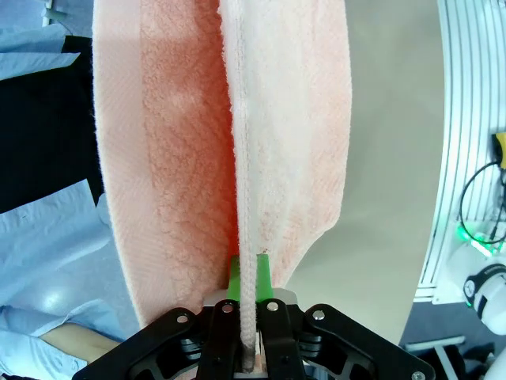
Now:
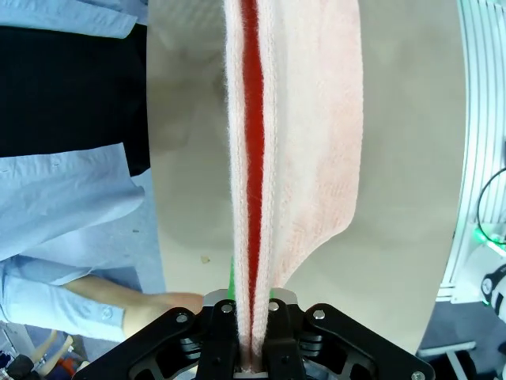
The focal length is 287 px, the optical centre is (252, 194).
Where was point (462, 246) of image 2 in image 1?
[444, 245]
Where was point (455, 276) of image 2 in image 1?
[436, 276]
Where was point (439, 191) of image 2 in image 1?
[414, 190]
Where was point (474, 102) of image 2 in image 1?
[457, 93]
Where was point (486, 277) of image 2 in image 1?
[469, 279]
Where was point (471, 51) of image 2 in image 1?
[454, 39]
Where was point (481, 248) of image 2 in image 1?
[465, 247]
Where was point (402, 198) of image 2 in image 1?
[373, 197]
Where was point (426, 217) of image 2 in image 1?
[400, 217]
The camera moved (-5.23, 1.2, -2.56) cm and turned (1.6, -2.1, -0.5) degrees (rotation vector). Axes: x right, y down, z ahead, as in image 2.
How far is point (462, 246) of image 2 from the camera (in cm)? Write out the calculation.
Same point in image 1: (444, 245)
Lens distortion: too large to triangulate
Depth by eye ≈ 60.3 cm
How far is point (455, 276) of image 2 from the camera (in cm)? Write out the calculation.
Same point in image 1: (436, 276)
Lens distortion: too large to triangulate
Depth by eye ≈ 62.6 cm
